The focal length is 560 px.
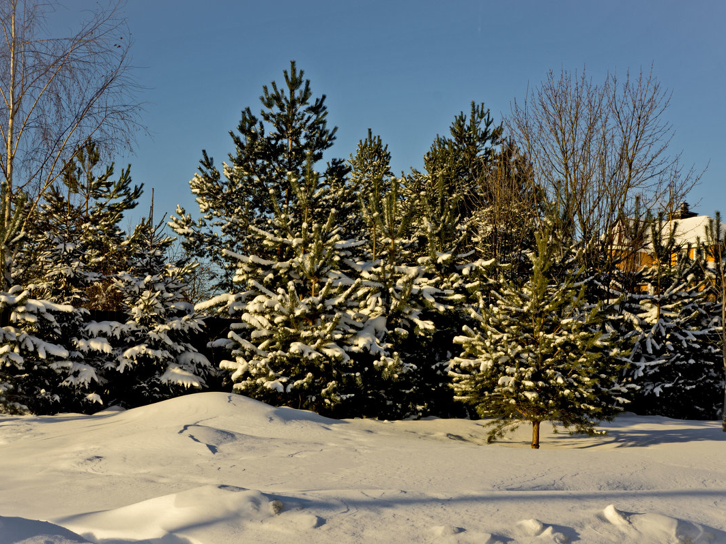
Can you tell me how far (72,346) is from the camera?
12.1 meters

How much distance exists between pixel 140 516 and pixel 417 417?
351 inches

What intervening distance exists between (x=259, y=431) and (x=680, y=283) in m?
13.1

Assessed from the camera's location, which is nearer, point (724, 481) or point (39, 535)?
point (39, 535)

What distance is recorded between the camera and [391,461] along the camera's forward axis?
22.8ft

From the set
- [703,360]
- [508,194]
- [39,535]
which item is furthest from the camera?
[508,194]

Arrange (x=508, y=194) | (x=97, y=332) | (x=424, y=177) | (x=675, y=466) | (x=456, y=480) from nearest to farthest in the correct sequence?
(x=456, y=480) < (x=675, y=466) < (x=97, y=332) < (x=508, y=194) < (x=424, y=177)

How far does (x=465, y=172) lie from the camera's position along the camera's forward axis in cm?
2325

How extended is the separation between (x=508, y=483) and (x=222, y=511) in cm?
319

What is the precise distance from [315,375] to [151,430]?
3847mm

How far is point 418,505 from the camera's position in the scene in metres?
4.57

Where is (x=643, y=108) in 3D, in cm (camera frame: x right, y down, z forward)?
(897, -524, 1765)

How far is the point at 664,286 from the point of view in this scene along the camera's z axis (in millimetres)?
16603

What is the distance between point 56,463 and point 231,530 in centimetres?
379

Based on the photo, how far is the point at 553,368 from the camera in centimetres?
937

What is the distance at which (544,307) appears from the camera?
381 inches

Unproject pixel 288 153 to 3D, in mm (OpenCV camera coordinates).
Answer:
(-2219, -3555, 16713)

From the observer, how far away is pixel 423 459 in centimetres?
703

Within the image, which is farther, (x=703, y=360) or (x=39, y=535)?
(x=703, y=360)

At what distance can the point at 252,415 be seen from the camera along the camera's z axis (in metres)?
9.24

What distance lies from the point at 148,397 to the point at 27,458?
592cm

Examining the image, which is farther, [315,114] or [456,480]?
[315,114]

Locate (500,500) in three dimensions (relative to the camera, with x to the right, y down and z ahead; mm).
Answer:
(1178, 1954, 4749)
